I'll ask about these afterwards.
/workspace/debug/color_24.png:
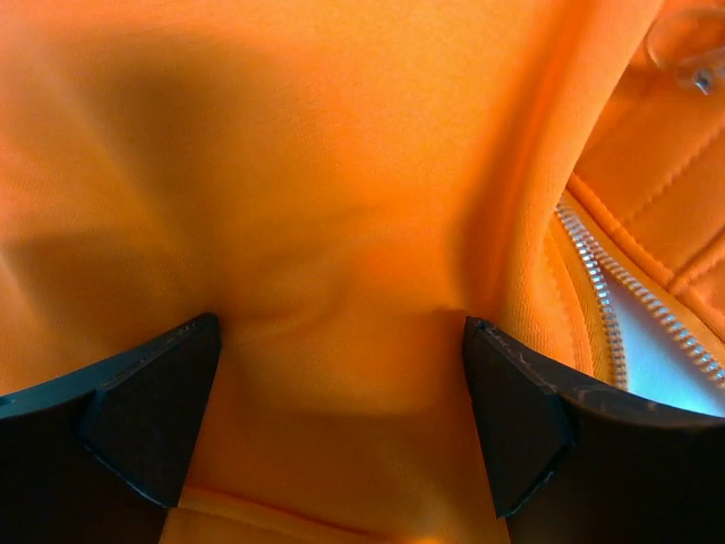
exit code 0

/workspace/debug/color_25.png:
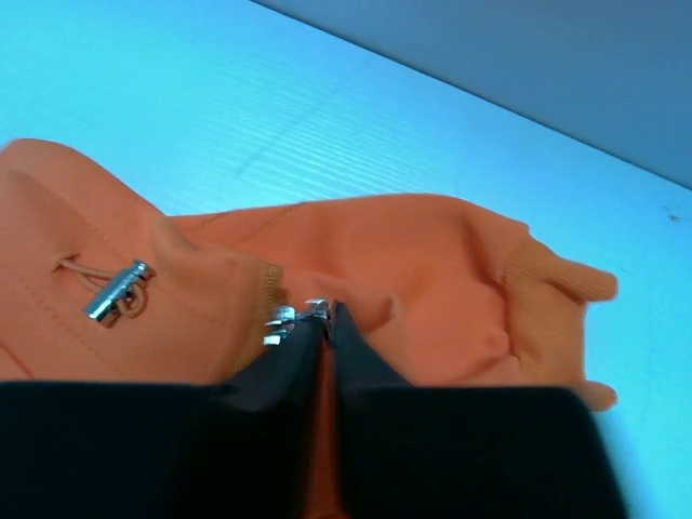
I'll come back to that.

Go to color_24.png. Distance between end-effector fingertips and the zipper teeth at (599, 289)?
8.6 cm
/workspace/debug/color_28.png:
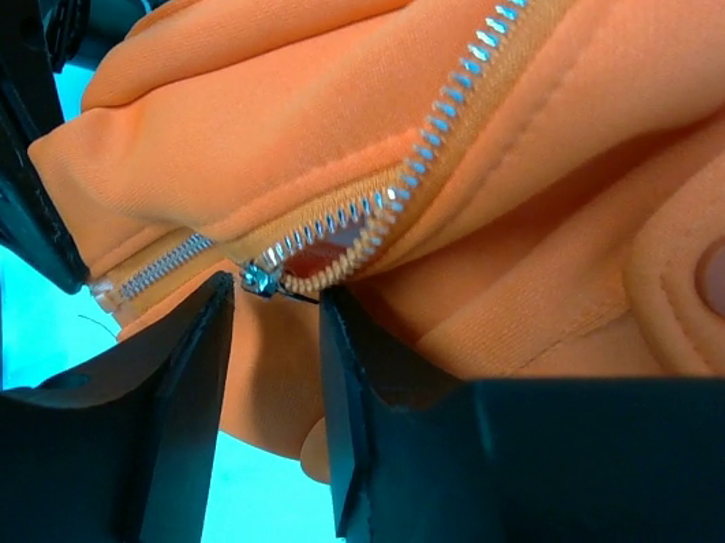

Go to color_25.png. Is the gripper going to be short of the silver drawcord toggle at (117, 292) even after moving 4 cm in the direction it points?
nope
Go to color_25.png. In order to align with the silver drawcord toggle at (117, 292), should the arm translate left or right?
left
